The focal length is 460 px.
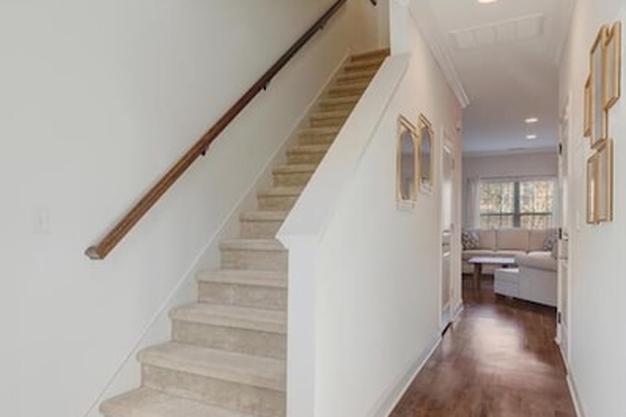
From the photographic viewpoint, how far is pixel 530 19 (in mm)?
3390

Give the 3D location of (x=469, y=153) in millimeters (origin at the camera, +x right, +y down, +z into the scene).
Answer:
(3241, -1134, 10037)

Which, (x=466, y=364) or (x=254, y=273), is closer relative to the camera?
(x=254, y=273)

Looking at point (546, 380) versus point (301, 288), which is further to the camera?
point (546, 380)

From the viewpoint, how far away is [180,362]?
7.38ft

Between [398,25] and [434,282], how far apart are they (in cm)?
220

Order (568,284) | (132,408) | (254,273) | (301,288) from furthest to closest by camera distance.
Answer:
(568,284), (254,273), (132,408), (301,288)

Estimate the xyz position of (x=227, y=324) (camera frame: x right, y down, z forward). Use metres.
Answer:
(-0.47, 0.63, 2.43)

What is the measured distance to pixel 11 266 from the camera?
68.8 inches

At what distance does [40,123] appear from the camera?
1.87 metres

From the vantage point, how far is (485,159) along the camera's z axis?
10.3m

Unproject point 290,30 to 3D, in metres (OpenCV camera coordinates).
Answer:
(-0.21, -1.53, 4.06)

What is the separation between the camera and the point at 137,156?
2.38 m

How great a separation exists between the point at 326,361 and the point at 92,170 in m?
1.38

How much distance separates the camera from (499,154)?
33.1 ft

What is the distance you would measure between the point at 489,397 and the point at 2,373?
2.69 m

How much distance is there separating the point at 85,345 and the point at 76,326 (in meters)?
0.11

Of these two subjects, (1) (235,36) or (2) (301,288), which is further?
(1) (235,36)

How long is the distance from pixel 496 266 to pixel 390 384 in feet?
22.1

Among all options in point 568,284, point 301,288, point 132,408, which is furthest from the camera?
point 568,284

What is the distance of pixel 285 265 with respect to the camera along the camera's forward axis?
2.89 meters

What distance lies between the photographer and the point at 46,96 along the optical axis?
6.23 feet

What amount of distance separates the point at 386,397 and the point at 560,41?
3.02 m
